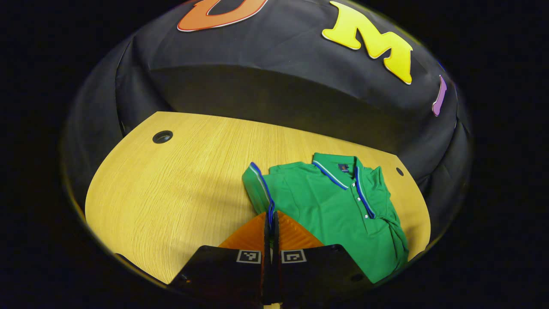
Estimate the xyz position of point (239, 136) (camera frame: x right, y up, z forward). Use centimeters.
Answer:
(-7.8, 5.0, 29.6)

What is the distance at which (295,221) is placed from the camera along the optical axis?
4.76 inches

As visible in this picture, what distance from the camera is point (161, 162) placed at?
18.8cm

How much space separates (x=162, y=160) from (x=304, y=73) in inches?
13.71

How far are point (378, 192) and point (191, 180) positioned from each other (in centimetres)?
39.1

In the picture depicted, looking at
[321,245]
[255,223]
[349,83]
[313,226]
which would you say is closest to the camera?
[321,245]

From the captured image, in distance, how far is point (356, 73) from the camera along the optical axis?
228 millimetres

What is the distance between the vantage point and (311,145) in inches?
13.45

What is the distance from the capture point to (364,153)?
1.272 feet

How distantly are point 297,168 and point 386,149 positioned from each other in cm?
47.2

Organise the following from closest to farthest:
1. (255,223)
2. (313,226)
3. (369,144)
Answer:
(255,223)
(313,226)
(369,144)

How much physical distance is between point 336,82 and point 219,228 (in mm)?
386

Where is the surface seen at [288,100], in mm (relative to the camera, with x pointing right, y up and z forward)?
(34, 151, 300)

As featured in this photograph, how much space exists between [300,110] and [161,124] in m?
0.363

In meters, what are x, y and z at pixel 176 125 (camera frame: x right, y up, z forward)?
(-0.240, 0.086, 0.268)

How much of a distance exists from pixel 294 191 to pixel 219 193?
120 millimetres

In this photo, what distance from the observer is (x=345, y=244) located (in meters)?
0.156

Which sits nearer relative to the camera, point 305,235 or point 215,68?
point 305,235

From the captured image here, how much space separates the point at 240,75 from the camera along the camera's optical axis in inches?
9.55

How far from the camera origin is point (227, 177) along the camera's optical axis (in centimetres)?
21.1

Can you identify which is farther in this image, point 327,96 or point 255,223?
point 327,96

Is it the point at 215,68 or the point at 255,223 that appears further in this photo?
the point at 215,68

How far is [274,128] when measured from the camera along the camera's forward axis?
35.3 cm
